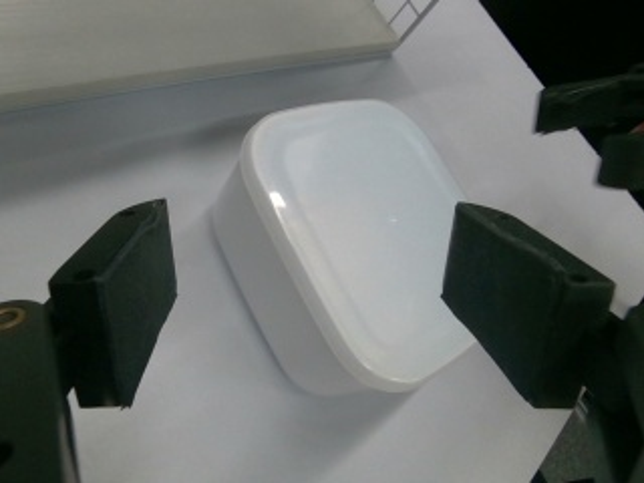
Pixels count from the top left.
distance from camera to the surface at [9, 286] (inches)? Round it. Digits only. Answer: 6
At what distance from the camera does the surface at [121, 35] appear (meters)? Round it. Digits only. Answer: 0.22
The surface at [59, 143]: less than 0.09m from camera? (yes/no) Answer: no
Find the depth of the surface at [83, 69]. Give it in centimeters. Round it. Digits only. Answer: 20
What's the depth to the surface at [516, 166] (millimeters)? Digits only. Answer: 409
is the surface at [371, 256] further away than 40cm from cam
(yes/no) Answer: no
